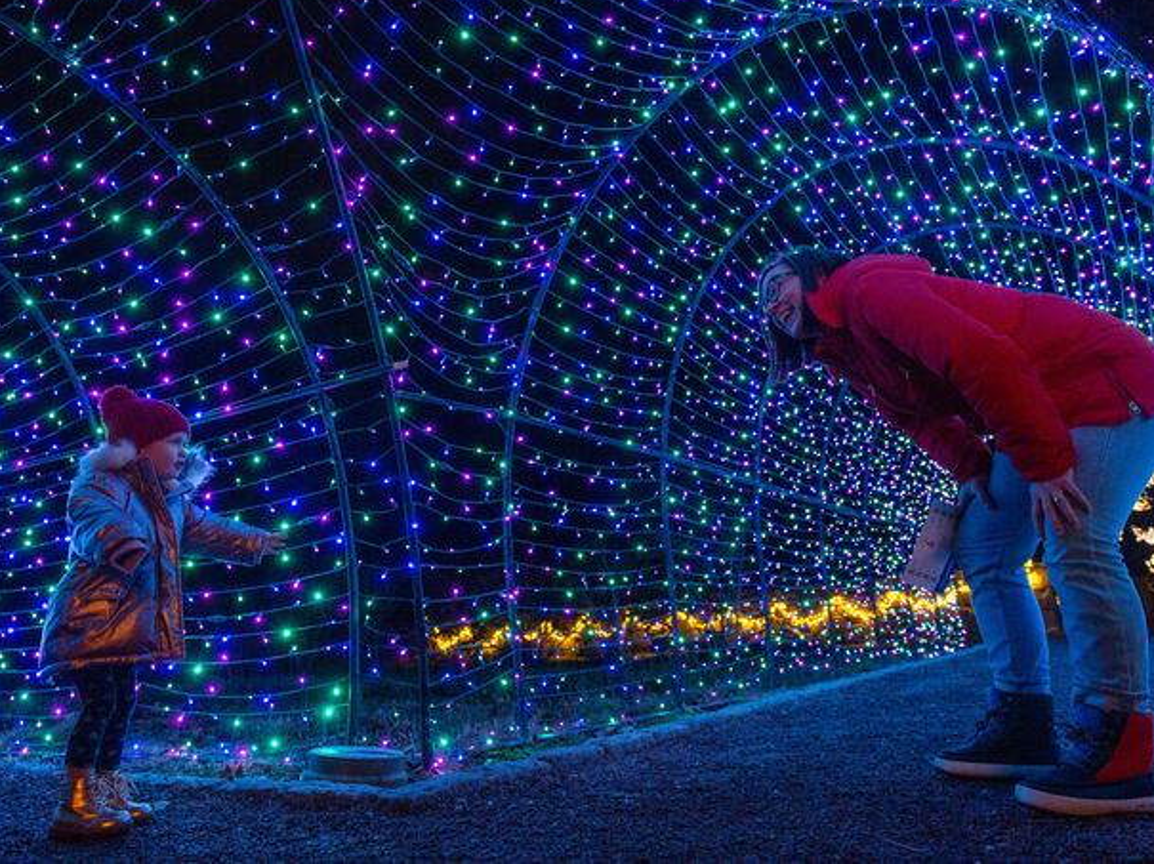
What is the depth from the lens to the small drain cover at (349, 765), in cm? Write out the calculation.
Edge pixels: (305, 761), (407, 768)
Actual size across the view ≈ 34.9 cm
Size in pixels = sqrt((407 - 305)^2 + (768 - 761)^2) = 102 px
Focal length ≈ 900 px
Distance = focal length * actual size / size in pixels = 900 * 34.9 / 102 = 307.9 cm
